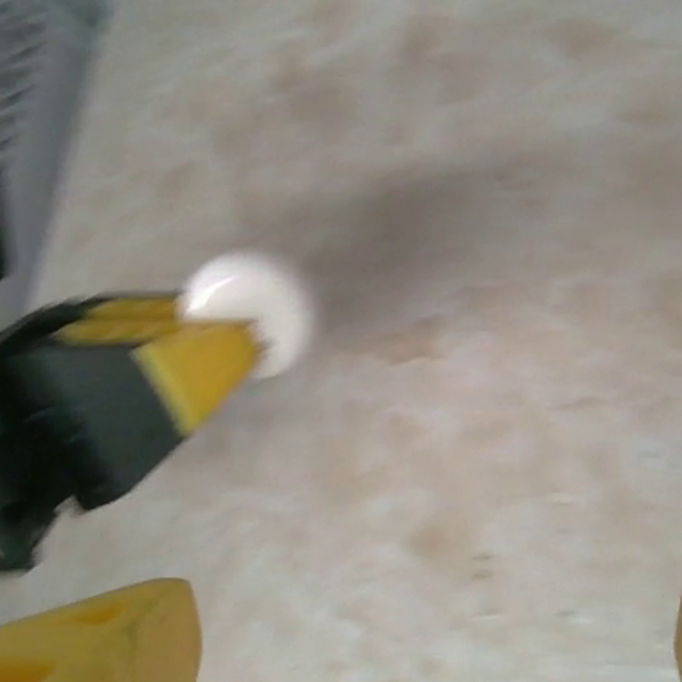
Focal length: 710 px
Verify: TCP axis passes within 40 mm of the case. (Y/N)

N

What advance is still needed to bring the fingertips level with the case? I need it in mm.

164 mm

